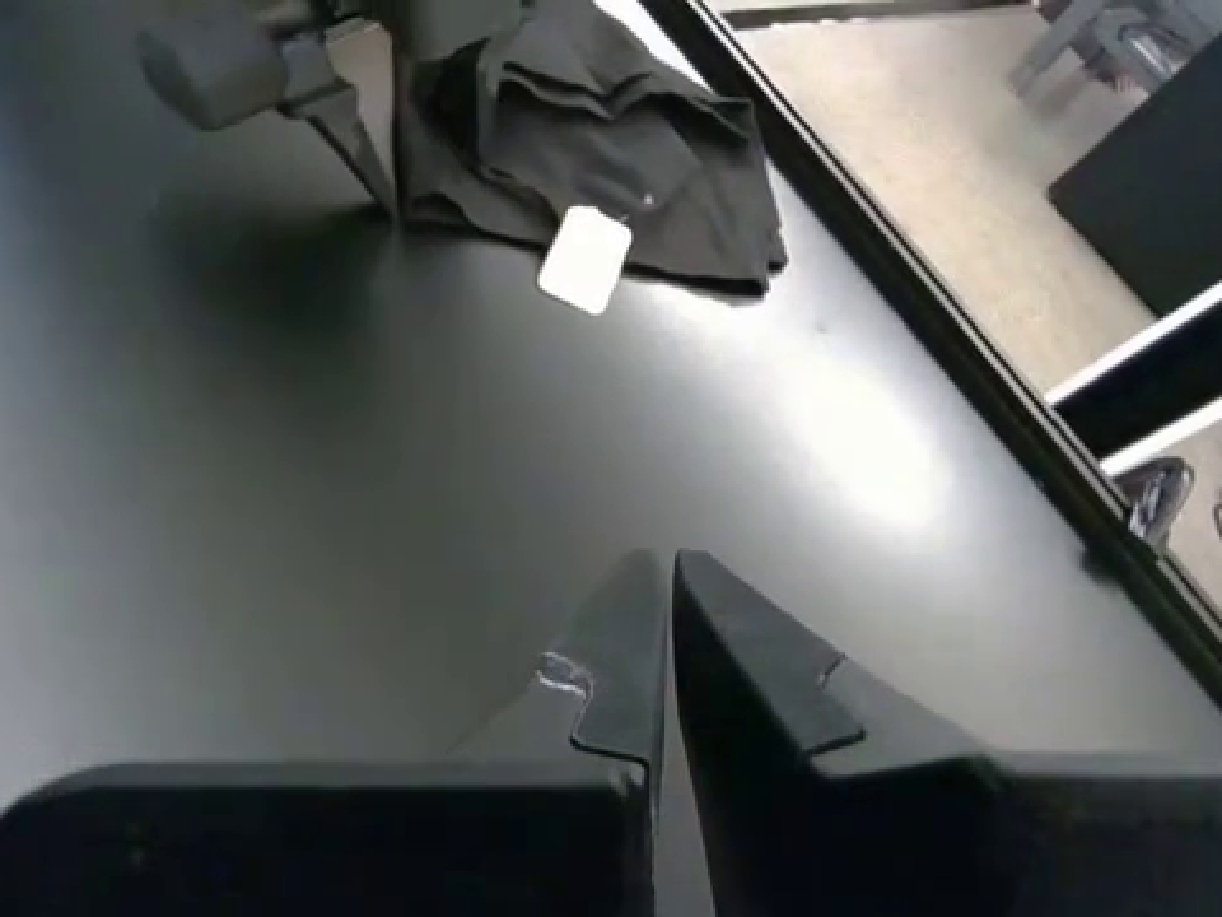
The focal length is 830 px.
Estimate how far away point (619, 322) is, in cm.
41.6
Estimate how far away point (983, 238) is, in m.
2.23
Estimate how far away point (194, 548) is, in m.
0.29
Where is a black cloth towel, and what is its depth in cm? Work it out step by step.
Position in the image: (553, 126)
Edge pixels: (400, 90), (766, 169)
Apparent span = √((766 - 400)² + (169 - 90)²) = 374 px
Actual span ≈ 21.8 cm
Distance from the camera = focal length · actual span / apparent span = 830 · 21.8 / 374 = 48.4 cm
